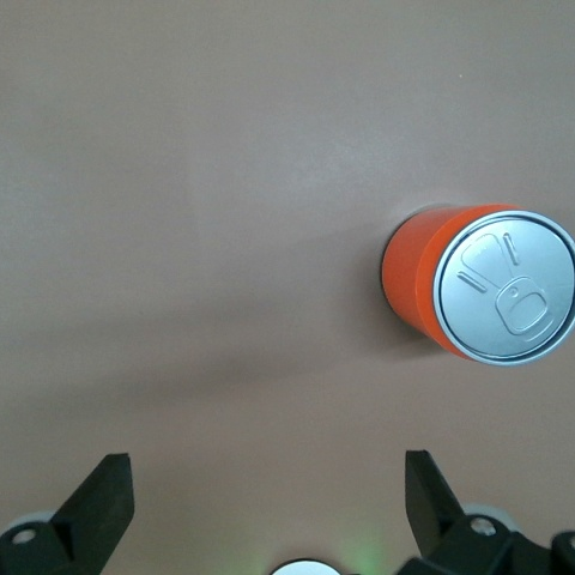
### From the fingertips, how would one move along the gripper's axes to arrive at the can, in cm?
Right 20.8 cm, up 3.4 cm, forward 32.2 cm.

